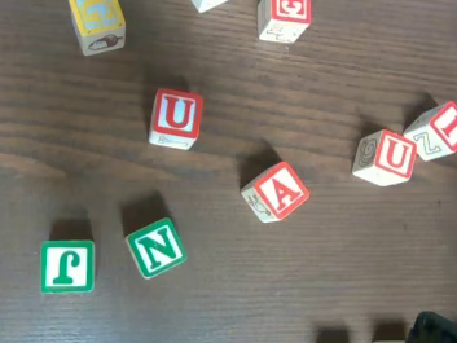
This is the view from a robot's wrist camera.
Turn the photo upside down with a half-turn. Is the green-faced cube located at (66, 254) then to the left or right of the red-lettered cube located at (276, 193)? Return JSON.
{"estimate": "right"}
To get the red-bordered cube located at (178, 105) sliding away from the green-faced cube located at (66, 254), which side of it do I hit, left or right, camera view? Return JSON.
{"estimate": "left"}
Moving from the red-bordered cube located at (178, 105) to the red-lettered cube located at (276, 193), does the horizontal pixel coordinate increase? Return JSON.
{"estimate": "yes"}
